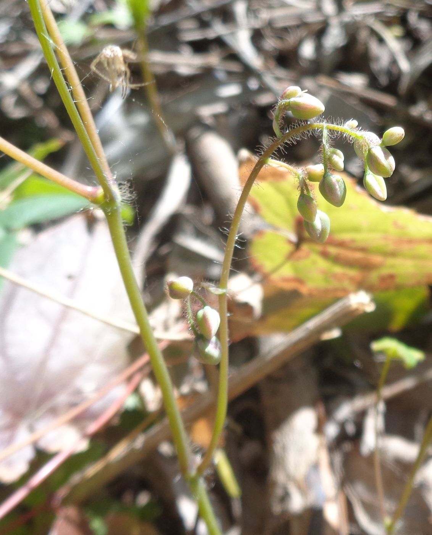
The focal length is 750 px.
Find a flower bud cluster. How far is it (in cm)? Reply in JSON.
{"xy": [336, 182], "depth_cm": 9.3}
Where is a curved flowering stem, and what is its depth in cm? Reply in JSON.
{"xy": [232, 238], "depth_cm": 10.2}
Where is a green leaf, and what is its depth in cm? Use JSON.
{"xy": [398, 351], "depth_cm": 13.3}
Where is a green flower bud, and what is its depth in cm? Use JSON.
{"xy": [305, 106], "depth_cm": 9.1}
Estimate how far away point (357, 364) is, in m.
0.165
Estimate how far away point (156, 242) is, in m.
0.192
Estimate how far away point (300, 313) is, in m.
0.153
